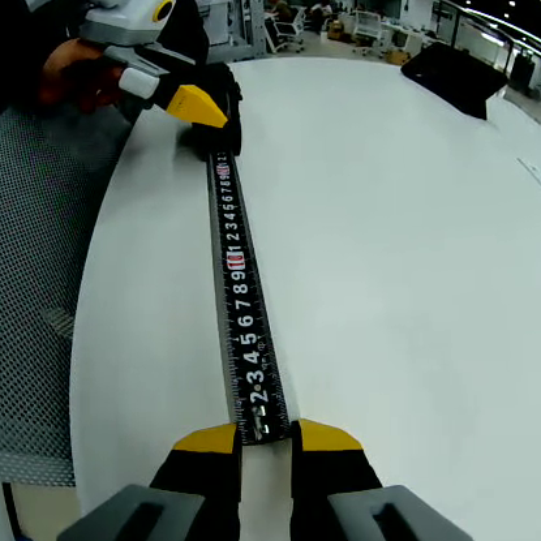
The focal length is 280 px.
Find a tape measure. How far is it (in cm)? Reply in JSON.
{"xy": [252, 369], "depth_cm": 12.1}
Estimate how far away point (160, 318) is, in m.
0.15
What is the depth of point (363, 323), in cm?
15.0
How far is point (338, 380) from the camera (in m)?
0.13
